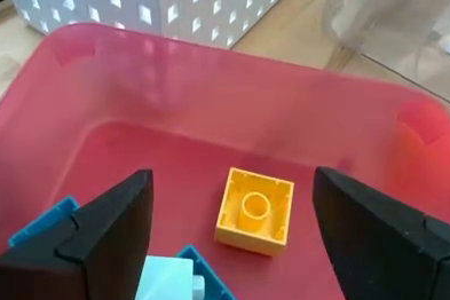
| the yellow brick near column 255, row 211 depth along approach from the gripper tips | 5 cm |
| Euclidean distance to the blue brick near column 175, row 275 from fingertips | 4 cm |
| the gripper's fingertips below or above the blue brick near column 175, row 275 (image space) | above |
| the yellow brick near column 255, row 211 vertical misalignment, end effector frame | down 5 cm |
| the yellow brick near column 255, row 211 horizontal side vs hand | right |
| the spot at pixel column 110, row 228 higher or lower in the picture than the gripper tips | lower |
